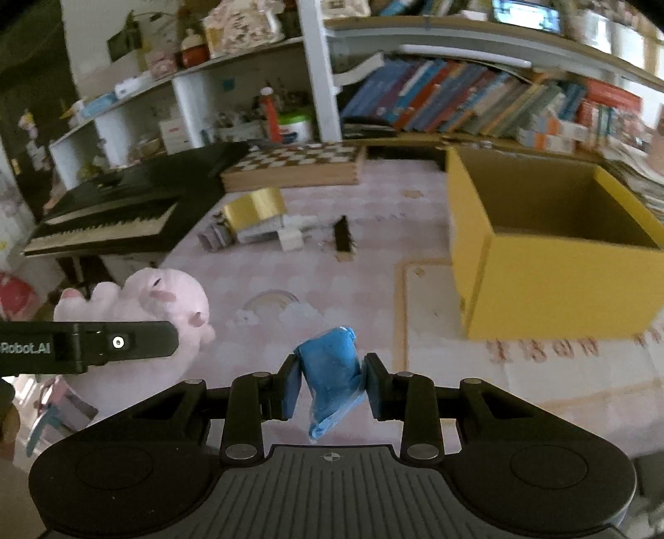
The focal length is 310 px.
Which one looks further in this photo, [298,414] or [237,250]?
[237,250]

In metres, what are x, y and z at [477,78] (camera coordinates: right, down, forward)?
(0.319, -0.465, 0.521)

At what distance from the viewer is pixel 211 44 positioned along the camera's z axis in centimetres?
53.0

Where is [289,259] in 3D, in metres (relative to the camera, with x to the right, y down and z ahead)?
(-0.057, -0.035, 0.389)

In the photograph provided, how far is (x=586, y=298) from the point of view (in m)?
0.20

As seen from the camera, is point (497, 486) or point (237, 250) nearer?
point (497, 486)

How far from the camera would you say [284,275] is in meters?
0.37

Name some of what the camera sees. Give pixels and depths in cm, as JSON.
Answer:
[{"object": "gold box", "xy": [257, 207], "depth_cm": 39.5}, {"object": "blue bag", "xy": [332, 365], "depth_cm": 12.3}, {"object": "yellow box", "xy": [560, 270], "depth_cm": 18.9}, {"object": "keyboard", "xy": [112, 216], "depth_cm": 62.0}, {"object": "pink bench", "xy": [374, 216], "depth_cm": 44.4}]

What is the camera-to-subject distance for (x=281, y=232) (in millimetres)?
393

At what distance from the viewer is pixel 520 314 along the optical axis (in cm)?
22.7

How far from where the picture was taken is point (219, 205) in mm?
560

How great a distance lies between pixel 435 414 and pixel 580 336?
272 mm

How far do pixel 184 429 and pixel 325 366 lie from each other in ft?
0.23

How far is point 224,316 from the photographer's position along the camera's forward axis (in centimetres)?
32.7

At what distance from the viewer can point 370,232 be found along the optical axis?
16.22 inches

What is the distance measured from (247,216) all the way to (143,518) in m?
0.40

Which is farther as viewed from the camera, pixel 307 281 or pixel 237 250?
pixel 237 250

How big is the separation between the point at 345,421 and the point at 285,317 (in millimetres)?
131
